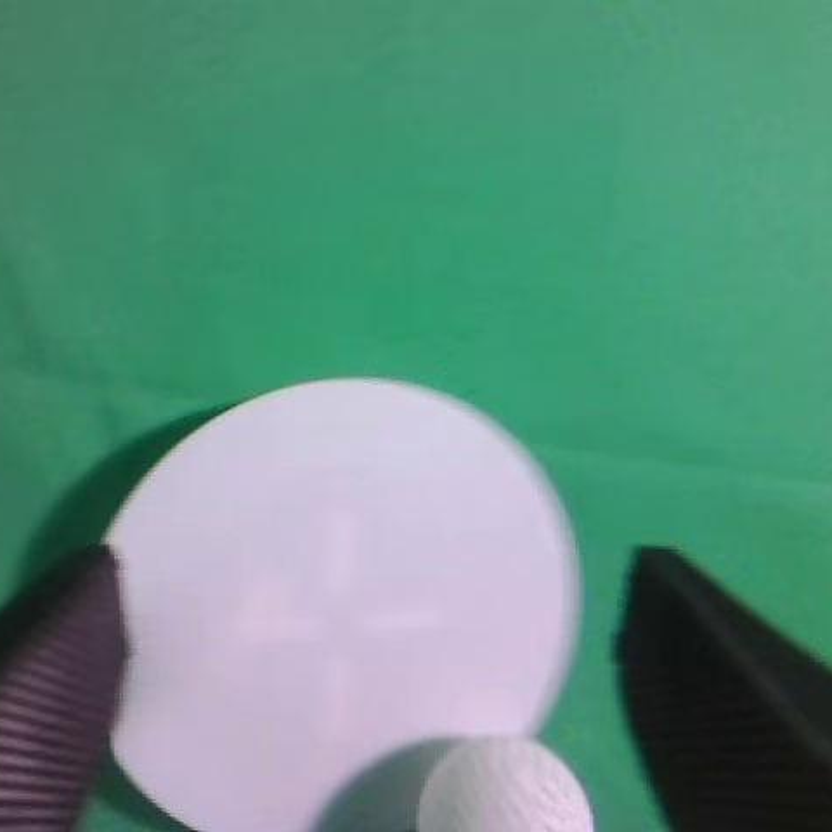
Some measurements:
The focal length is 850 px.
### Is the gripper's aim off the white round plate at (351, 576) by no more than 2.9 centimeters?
no

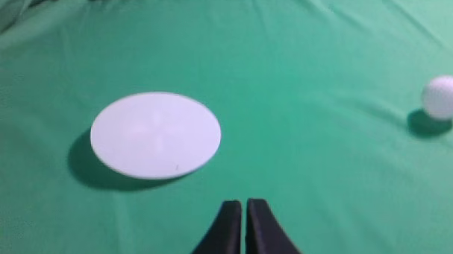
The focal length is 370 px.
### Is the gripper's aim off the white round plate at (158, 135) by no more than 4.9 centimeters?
no

